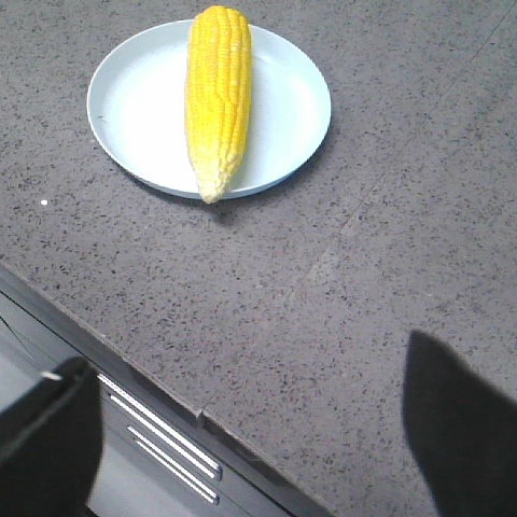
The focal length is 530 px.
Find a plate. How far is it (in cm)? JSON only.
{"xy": [135, 101], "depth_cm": 41.8}
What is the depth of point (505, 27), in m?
0.50
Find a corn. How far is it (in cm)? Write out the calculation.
Position in the image: (219, 54)
Opposite edges: (186, 103), (249, 105)
Size in pixels = √((249 - 186)² + (105 - 103)²) = 63 px
True size ≈ 4.4 cm
Depth = focal length × true size / size in pixels = 530 × 4.4 / 63 = 37.0 cm
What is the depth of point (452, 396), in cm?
9.3
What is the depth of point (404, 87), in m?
0.45
